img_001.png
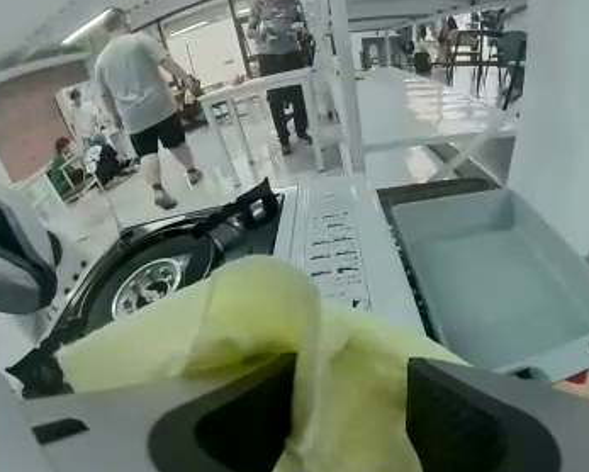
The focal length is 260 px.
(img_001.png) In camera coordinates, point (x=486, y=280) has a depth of 205 mm.
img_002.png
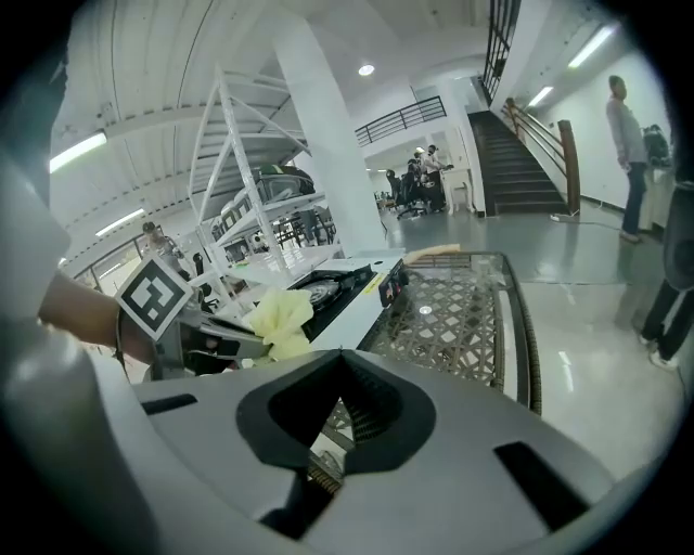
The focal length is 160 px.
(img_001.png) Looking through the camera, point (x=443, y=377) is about 71 mm away.
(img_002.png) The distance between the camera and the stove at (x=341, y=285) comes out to 342 mm.
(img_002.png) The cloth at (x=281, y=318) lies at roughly 210 mm from the camera.
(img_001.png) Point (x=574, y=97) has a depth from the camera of 279 mm.
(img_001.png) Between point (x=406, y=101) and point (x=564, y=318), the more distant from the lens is point (x=406, y=101).
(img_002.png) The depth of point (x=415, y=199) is 3195 mm.
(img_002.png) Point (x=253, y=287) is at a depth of 2641 mm.
